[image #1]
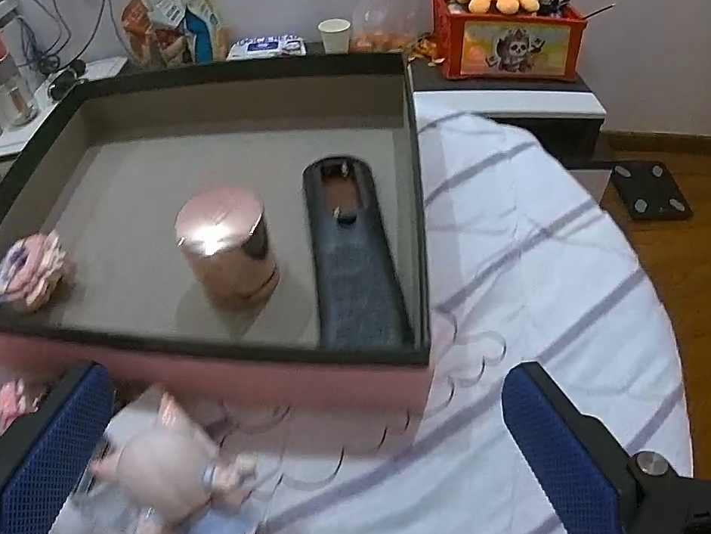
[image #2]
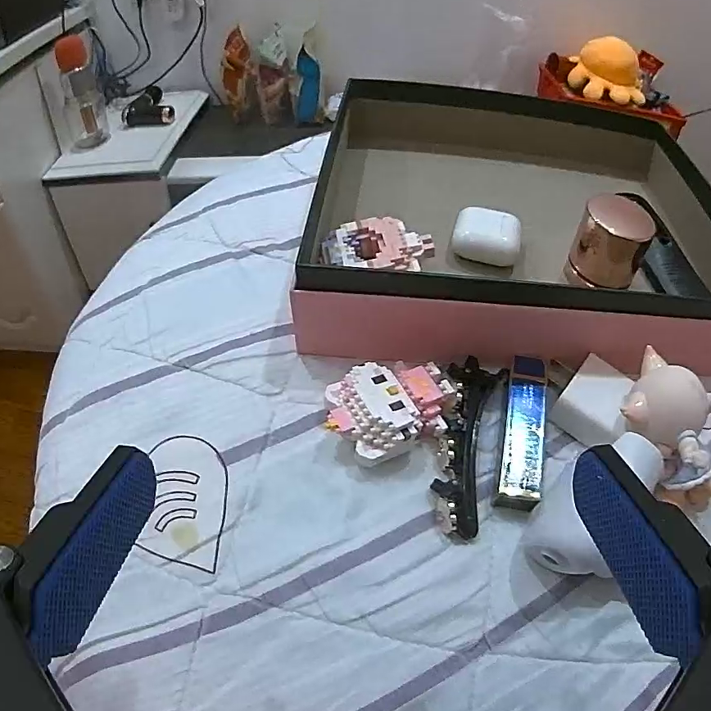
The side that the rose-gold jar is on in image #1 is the left.
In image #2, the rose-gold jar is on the right.
